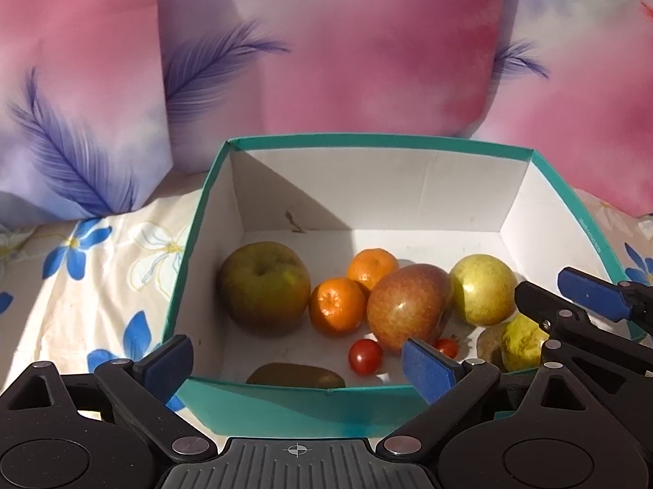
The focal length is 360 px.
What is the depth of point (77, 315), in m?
0.295
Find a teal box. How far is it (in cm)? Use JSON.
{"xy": [435, 200], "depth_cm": 32.2}
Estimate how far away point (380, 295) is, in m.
0.240
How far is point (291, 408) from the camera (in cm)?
15.8
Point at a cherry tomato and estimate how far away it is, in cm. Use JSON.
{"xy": [365, 354], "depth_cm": 24.3}
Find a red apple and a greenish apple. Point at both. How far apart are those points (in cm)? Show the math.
Red apple: pixel (411, 304), depth ≈ 22.4 cm
Greenish apple: pixel (264, 282), depth ≈ 24.4 cm
Difference in the image plane ≈ 9.7 cm
Depth difference = 24.4 - 22.4 = 2.0 cm
Straight-line distance = √(difference in the image plane² + depth difference²) = √(9.7² + 2.0²) = 9.9 cm
